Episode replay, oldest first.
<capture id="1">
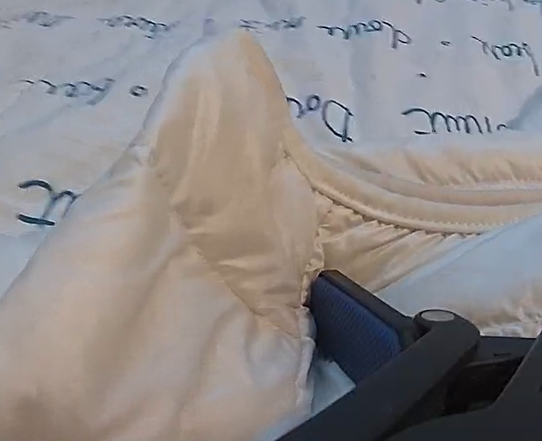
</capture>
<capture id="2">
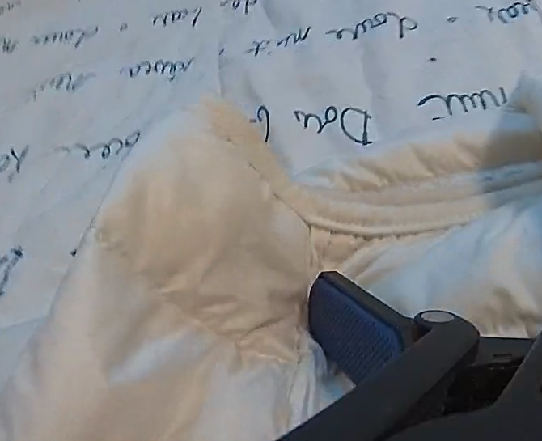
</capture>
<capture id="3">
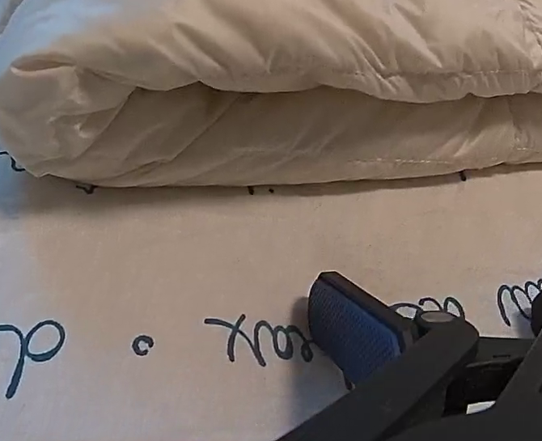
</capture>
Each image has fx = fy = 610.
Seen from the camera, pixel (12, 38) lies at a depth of 0.142 m.
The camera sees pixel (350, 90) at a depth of 0.177 m.
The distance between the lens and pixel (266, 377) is 0.145 m.
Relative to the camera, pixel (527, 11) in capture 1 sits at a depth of 0.332 m.
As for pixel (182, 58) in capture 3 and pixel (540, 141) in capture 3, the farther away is pixel (540, 141) in capture 3.
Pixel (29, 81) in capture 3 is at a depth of 0.137 m.
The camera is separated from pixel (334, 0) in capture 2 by 0.321 m.
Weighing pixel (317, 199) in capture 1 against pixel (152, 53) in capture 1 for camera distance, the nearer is pixel (317, 199) in capture 1.
